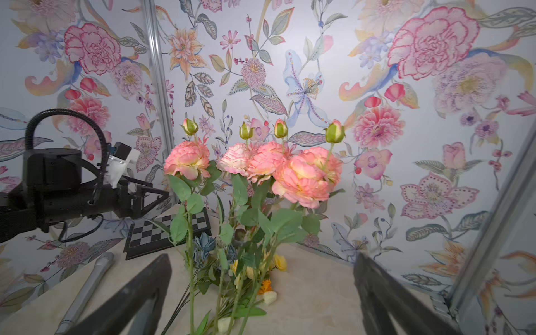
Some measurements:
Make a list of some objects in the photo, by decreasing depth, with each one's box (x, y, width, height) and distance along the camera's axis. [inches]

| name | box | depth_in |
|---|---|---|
| black and white checkerboard | [124, 208, 87, 52] | 29.4 |
| pink artificial flower | [250, 118, 20, 24] | 28.4 |
| pink artificial flower | [220, 30, 21, 19] | 26.6 |
| pink artificial flower | [241, 58, 25, 31] | 26.4 |
| pink artificial flower | [66, 95, 44, 41] | 26.1 |
| pink artificial flower | [64, 23, 57, 52] | 25.7 |
| blue flower | [283, 50, 48, 78] | 24.5 |
| yellow flower | [273, 255, 14, 16] | 24.2 |
| pink artificial flower | [354, 148, 38, 32] | 23.2 |
| pink artificial flower | [353, 106, 52, 42] | 21.9 |
| pink artificial flower | [401, 172, 78, 47] | 21.6 |
| pink artificial flower | [384, 83, 21, 19] | 20.3 |
| pink artificial flower | [443, 142, 23, 27] | 19.9 |
| pink artificial flower | [388, 7, 92, 73] | 18.3 |
| pink artificial flower | [217, 142, 40, 35] | 12.0 |
| pink artificial flower | [246, 141, 45, 42] | 11.3 |
| pink artificial flower | [164, 138, 46, 42] | 11.1 |
| pink artificial flower | [301, 147, 42, 40] | 11.0 |
| pink artificial flower | [272, 155, 60, 54] | 9.0 |

